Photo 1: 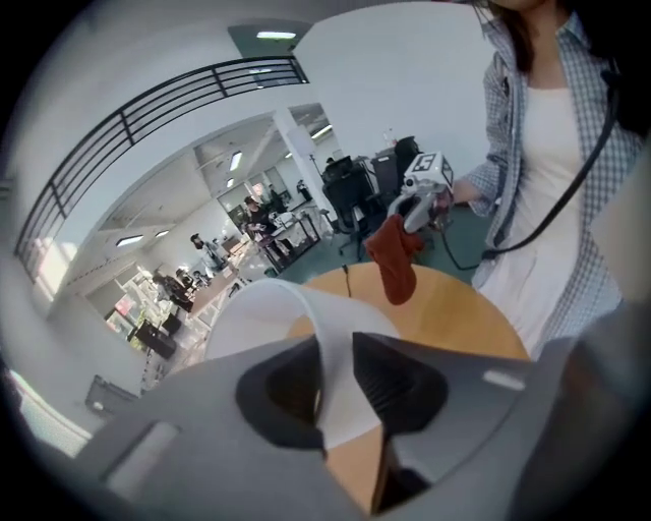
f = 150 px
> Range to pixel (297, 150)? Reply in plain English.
Maybe 1.75 meters.
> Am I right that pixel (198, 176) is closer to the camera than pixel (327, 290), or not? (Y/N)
N.
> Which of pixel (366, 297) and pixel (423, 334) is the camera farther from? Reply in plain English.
Farther: pixel (366, 297)
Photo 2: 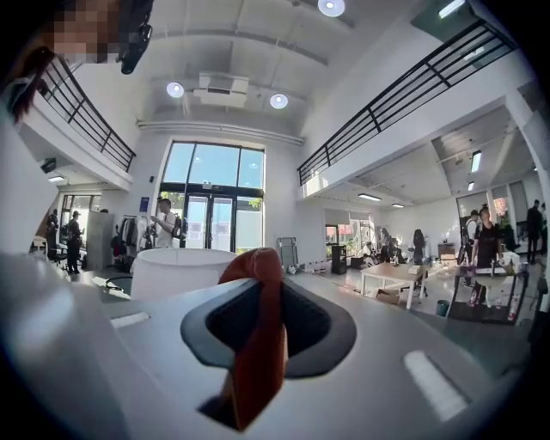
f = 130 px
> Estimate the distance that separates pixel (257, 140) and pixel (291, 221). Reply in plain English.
Looks like 3.14 meters.
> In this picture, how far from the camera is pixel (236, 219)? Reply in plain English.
Estimated at 3.96 meters.
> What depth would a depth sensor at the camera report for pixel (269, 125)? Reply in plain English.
Looks like 4.27 meters.
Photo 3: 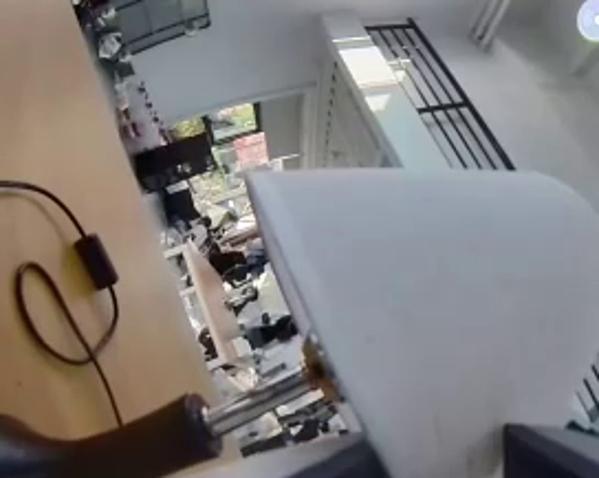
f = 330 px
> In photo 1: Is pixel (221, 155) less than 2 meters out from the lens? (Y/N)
N.
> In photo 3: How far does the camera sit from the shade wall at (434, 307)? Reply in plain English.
The shade wall at (434, 307) sits about 0.09 meters away.
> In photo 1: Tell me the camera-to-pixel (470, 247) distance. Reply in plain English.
1.32 meters from the camera.
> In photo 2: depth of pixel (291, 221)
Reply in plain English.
About 4.19 meters.
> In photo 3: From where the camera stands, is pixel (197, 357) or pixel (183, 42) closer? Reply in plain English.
Pixel (197, 357).
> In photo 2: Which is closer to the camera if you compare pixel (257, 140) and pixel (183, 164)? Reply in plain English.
Pixel (183, 164) is in front.
